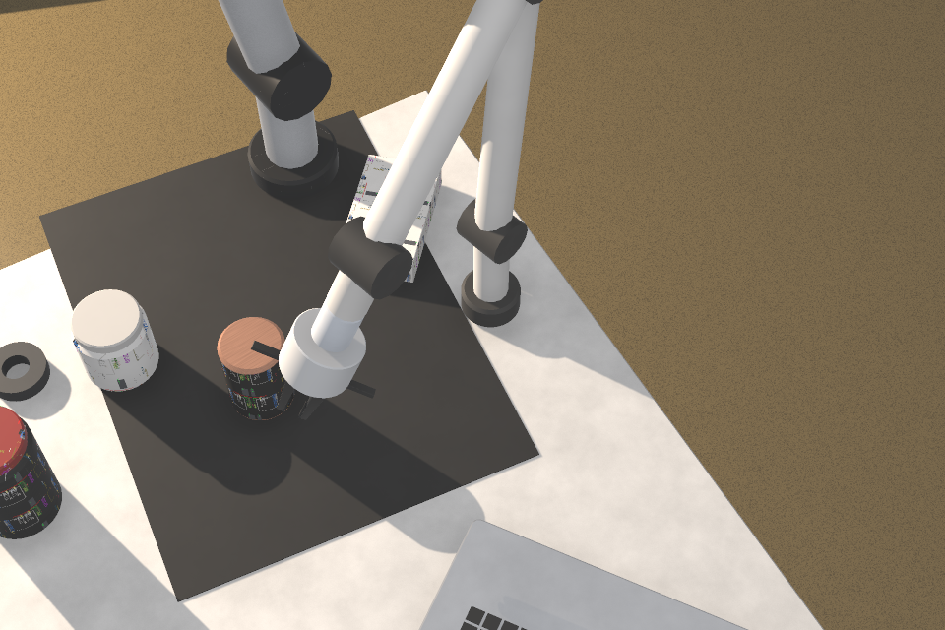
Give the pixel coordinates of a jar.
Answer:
[114, 340]

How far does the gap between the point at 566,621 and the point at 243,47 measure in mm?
724

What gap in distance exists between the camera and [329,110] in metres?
2.835

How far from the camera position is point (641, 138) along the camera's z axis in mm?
2796

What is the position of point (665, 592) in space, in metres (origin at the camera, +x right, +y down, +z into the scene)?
(0.205, 0.294, 1.516)

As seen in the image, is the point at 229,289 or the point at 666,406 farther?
the point at 666,406

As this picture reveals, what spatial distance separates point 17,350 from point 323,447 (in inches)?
14.94

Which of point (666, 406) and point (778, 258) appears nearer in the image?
point (666, 406)

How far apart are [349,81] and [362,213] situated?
3.900 feet

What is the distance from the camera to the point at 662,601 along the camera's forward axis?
1497 millimetres

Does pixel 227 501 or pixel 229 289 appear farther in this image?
pixel 229 289

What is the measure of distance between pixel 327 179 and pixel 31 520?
1.832ft

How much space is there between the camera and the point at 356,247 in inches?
51.20

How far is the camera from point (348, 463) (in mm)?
1598

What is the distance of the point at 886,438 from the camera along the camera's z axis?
2.430 m

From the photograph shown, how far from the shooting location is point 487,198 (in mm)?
1522

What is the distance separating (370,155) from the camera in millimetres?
1797

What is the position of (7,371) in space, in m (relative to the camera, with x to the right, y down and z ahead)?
(-0.542, 0.066, 1.664)
